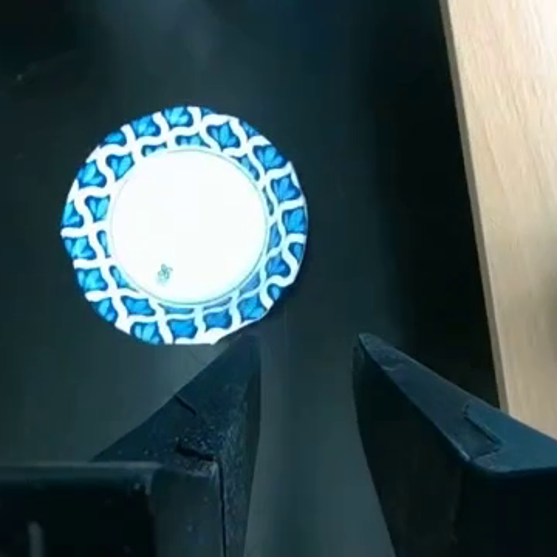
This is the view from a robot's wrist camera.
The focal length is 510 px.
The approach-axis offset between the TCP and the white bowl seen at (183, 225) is 31.4 cm.
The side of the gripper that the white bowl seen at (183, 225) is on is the left.
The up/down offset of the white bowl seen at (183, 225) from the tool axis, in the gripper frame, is 5.3 cm down.
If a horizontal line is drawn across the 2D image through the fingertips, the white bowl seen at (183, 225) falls above it.
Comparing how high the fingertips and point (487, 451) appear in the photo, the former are higher.
